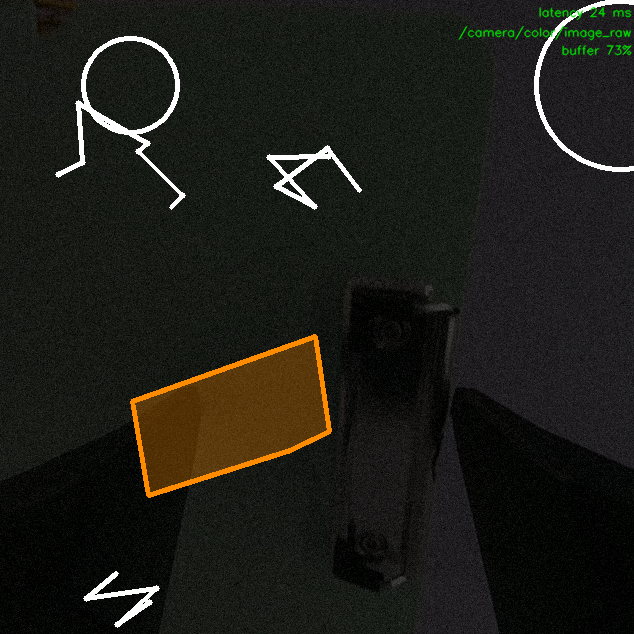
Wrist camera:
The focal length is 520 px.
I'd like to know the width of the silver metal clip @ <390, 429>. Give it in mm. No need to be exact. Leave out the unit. 28
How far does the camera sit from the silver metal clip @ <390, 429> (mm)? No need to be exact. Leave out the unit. 134
